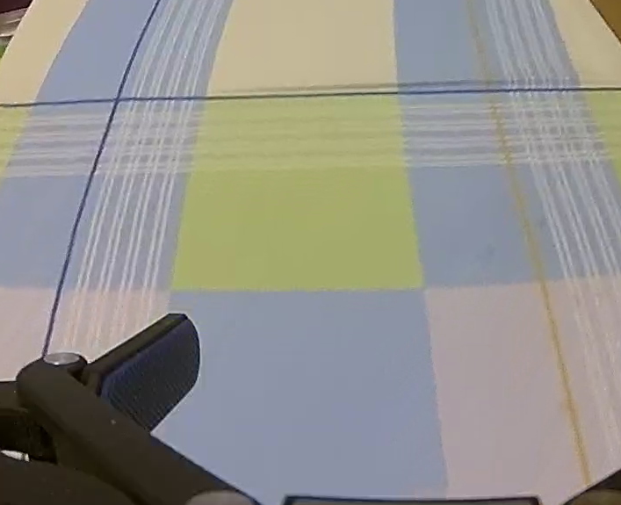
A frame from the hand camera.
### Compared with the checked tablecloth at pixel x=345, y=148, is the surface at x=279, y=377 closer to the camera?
yes

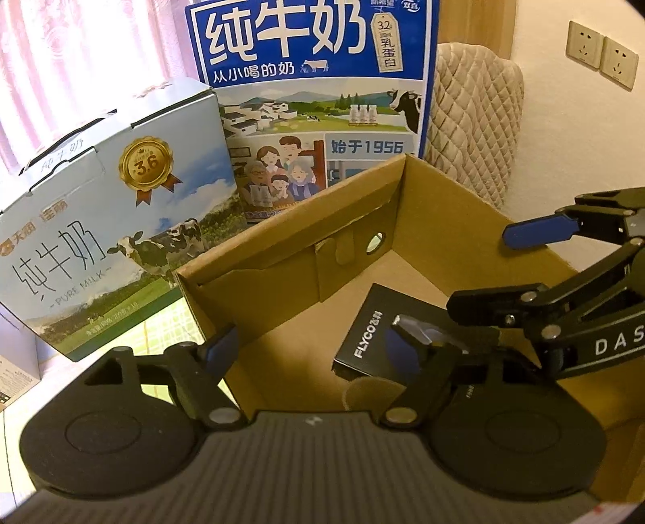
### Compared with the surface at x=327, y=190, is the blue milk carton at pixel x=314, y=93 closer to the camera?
no

